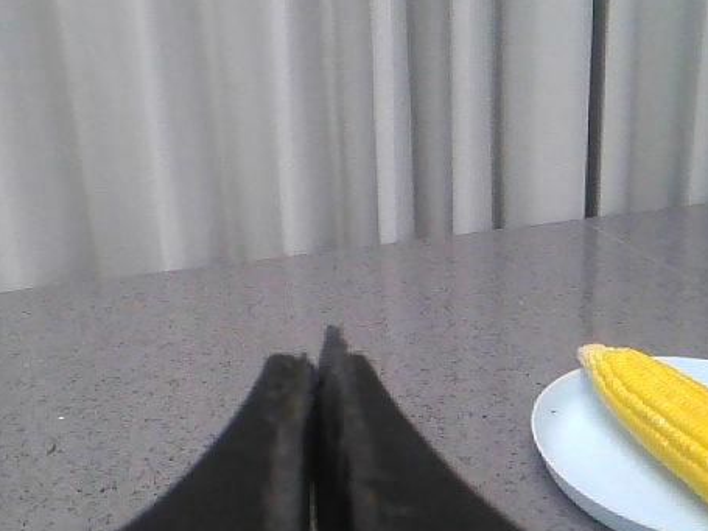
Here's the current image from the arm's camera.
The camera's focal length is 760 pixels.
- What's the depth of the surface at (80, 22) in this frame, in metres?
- Around 0.717 metres.
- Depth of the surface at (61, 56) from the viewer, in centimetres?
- Around 72.9 centimetres.
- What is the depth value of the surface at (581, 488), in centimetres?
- Around 40.4 centimetres.
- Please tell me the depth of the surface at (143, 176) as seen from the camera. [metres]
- Around 0.770 metres.
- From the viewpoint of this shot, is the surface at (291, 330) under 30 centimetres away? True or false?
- False.
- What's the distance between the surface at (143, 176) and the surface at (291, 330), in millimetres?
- Around 253 millimetres.
